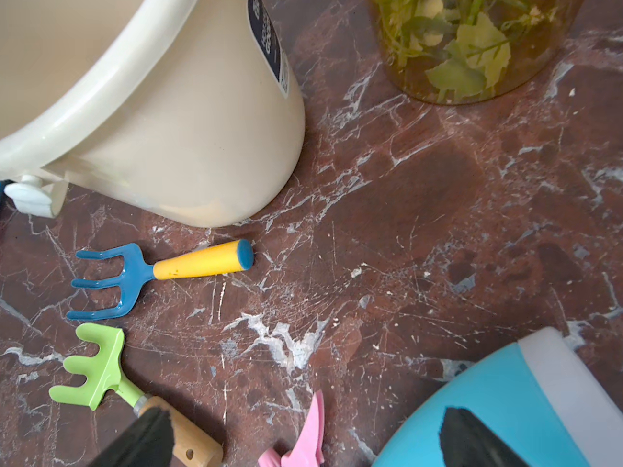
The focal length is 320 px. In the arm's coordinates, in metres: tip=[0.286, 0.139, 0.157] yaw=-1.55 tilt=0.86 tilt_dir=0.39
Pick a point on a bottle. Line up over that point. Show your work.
Bottle: pixel (523, 379)
Where the gripper would land: (388, 382)
Error right in the image: about 0.069 m
Error up in the image: about 0.009 m
Image right, in the arm's axes = (cos(yaw), sin(yaw)) = (cos(-1.55), sin(-1.55)) = (0.021, -1.000)
Image up, in the arm's axes = (-sin(yaw), cos(yaw)) = (1.000, 0.021)
Move = error right * image right + error up * image up = 0.069 * (0.021, -1.000) + 0.009 * (1.000, 0.021) = (0.010, -0.069) m
Target = tip + move = (0.286, 0.139) + (0.010, -0.069) = (0.296, 0.070) m
Distance to move = sqrt(0.010^2 + (-0.069)^2) = 0.070 m
Lined up already (within 0.02 m)? 0.070 >= 0.02, so no
